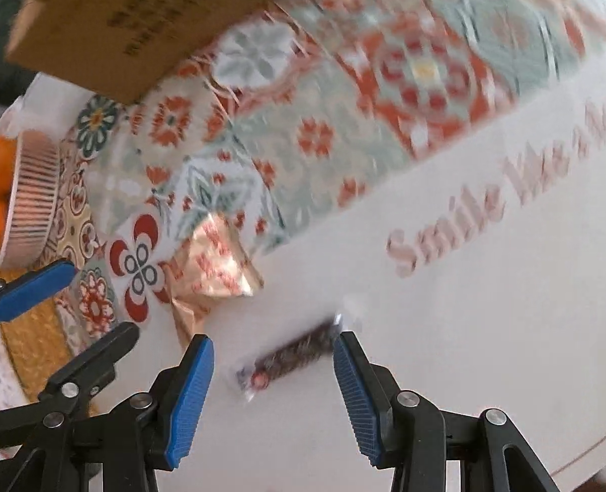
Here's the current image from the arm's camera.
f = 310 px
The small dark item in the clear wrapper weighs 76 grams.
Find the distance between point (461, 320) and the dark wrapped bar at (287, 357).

About 0.112 m.

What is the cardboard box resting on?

The colourful tile-patterned surface

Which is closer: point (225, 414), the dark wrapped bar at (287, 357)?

The dark wrapped bar at (287, 357).

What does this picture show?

A black gripper with blue pads reaches toward a small dark item in clear wrapping on a white surface, with a shiny copper-coloured wrapper, a floral tile pattern and part of a cardboard box also in view.

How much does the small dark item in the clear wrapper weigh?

76 grams

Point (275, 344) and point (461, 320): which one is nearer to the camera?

Point (461, 320).

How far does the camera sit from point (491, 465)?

About 0.050 m.

